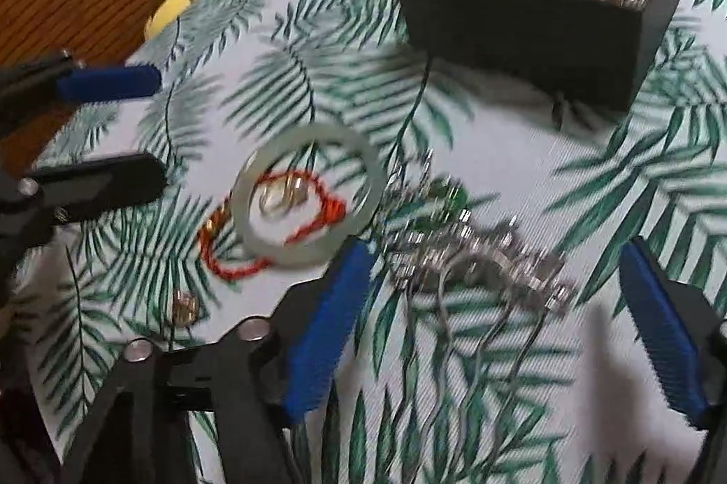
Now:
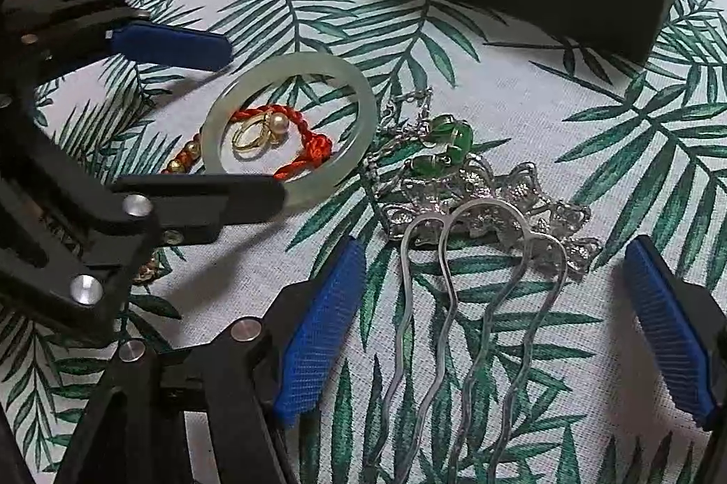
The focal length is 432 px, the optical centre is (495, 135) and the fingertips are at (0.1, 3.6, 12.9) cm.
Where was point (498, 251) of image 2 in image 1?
[488, 294]
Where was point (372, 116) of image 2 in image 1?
[380, 177]
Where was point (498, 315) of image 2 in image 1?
[489, 349]
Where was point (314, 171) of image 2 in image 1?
[331, 229]
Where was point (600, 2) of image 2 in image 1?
[580, 60]
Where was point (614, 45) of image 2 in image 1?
[598, 97]
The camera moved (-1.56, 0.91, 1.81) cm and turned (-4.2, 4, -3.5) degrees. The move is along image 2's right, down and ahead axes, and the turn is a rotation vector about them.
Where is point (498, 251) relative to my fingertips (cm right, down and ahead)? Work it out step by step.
Same point in image 1: (488, 294)
Lens distortion: small
Without the rotation = (488, 294) rotated by (4.2, -4, 3.5) degrees = (450, 258)
Parallax in x = 450 - 498 = -48 px
Pixels from centre = 450 - 495 = -45 px
Depth = (focal length · move right - pixels from centre · move ahead) / parallax = (432 · (-1.56) - (-45) · 1.81) / (-48) = (-673.92 - (-81.45)) / (-48) = -592.47 / (-48) = 12.3 cm
Right of the camera = (x - centre x) · depth / focal length = (498 - 495) · 12.3 / 432 = 0.1 cm
Down from the camera = (y - centre y) · depth / focal length = (251 - 135) · 12.3 / 432 = 3.3 cm
Offset = (right, down, depth) - fingertips = (0.1, 3.3, 12.3) - (0.1, 3.6, 12.9) = (0.0, -0.3, -0.6) cm
Is that point where the fingertips would close? yes
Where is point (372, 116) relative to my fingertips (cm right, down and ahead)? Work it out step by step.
Same point in image 1: (380, 177)
Lens distortion: small
Without the rotation = (380, 177) rotated by (4.2, -4, 3.5) degrees = (346, 138)
Parallax in x = 346 - 372 = -26 px
Pixels from centre = 346 - 495 = -149 px
Depth = (focal length · move right - pixels from centre · move ahead) / parallax = (432 · (-1.56) - (-149) · 1.81) / (-26) = (-673.92 - (-269.69)) / (-26) = -404.23 / (-26) = 15.5 cm
Right of the camera = (x - centre x) · depth / focal length = (372 - 495) · 15.5 / 432 = -4.4 cm
Down from the camera = (y - centre y) · depth / focal length = (116 - 135) · 15.5 / 432 = -0.7 cm
Offset = (right, down, depth) - fingertips = (-4.4, -0.7, 15.5) - (0.1, 3.6, 12.9) = (-4.5, -4.3, 2.6) cm
Is that point where the fingertips would close? no
